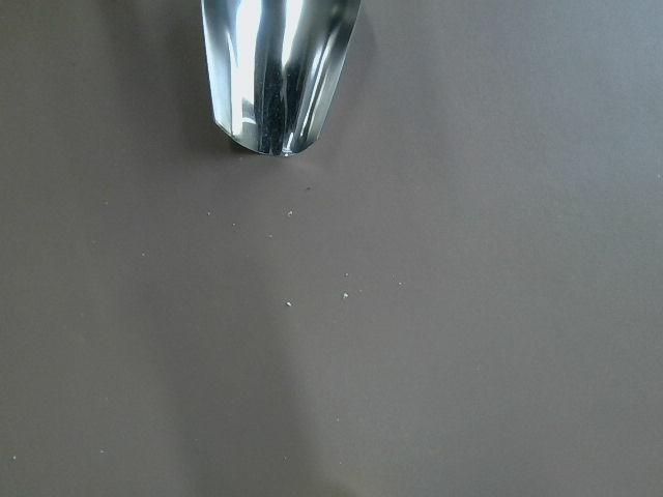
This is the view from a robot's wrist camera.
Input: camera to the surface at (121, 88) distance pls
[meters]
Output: 0.328 m
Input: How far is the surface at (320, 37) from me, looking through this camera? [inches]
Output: 11.6 in
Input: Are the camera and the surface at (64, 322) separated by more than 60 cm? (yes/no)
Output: no
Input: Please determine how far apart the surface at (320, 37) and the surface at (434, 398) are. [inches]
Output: 9.8 in
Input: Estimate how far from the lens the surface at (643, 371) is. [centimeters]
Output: 32.3 cm
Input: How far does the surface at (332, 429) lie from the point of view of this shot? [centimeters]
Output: 33.4 cm
